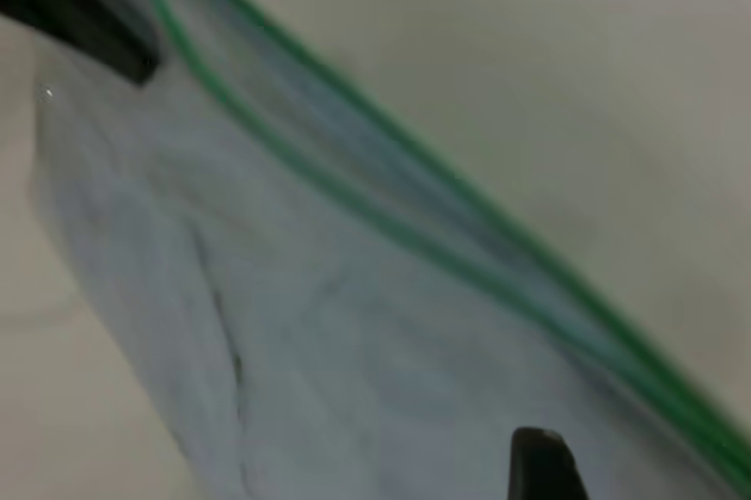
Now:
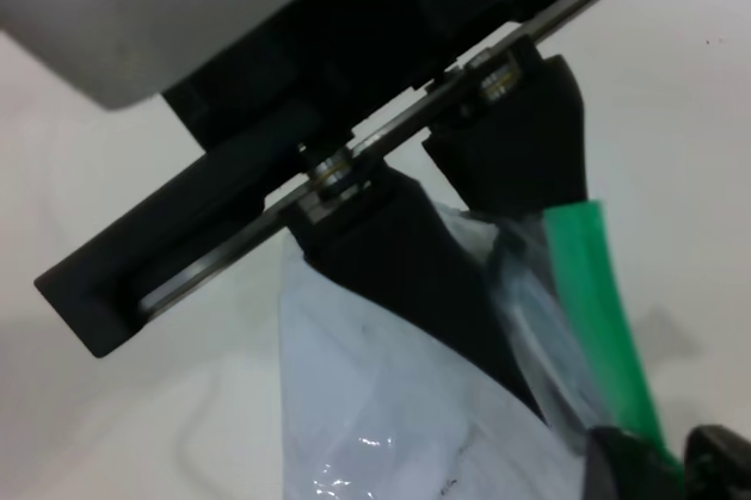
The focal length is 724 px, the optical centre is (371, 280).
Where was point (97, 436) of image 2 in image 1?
out of view
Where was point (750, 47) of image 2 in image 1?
out of view
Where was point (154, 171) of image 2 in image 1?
out of view
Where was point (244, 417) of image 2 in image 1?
[33, 364]
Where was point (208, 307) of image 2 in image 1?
out of view
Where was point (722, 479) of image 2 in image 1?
on the gripper
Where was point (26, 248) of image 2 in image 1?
out of view
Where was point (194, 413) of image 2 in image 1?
out of view
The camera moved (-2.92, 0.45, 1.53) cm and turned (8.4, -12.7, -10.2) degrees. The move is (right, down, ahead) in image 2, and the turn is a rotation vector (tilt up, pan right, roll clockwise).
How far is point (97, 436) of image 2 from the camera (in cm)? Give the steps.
Same point in image 1: out of view, so can't triangulate
Depth ≈ 38.3 cm
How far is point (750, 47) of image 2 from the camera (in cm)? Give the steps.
Same point in image 1: out of view, so can't triangulate
Depth ≈ 38.1 cm
